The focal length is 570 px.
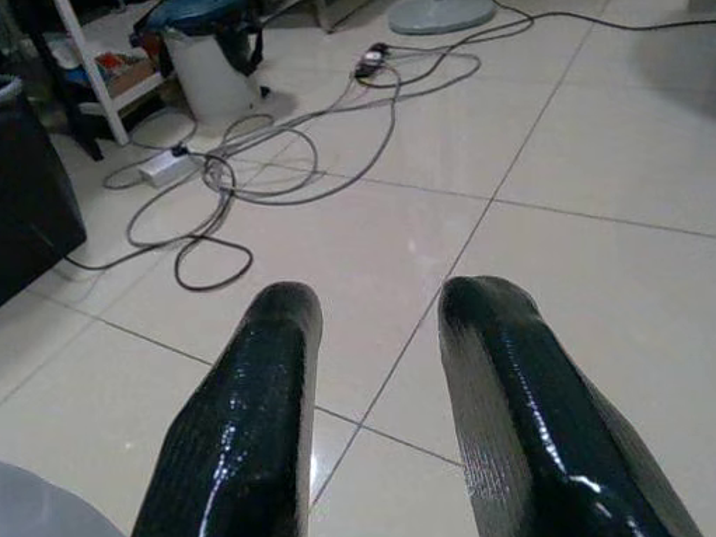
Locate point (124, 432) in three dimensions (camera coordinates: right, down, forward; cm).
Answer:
(-33.0, 23.1, 80.3)

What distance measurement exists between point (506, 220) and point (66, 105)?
1.097m

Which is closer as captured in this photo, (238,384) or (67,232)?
(238,384)

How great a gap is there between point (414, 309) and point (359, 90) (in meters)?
0.815

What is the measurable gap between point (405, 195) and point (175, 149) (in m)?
0.571

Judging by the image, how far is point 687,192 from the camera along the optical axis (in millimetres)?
1028

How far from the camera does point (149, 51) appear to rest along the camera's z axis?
1.568 meters

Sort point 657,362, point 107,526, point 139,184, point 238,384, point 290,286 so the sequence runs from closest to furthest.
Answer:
point 238,384 < point 290,286 < point 107,526 < point 657,362 < point 139,184

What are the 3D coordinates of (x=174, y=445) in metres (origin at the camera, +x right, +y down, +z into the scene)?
(-0.020, 0.019, 0.061)

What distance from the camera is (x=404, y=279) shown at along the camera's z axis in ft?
3.133

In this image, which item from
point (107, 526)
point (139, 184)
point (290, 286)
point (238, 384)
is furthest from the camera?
point (139, 184)

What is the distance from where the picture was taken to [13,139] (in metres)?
0.987

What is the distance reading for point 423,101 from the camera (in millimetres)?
1414

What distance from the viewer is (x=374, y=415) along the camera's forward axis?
780mm

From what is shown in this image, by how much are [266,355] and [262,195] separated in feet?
3.788

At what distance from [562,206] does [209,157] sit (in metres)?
0.784

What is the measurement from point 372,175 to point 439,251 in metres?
0.281

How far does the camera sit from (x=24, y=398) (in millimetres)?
864

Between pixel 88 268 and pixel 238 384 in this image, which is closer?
pixel 238 384

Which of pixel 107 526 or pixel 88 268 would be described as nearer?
pixel 107 526

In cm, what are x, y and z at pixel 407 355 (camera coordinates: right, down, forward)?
(7.0, 12.6, 84.5)

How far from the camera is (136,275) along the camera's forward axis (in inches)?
41.37

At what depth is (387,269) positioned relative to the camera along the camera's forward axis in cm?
97.7
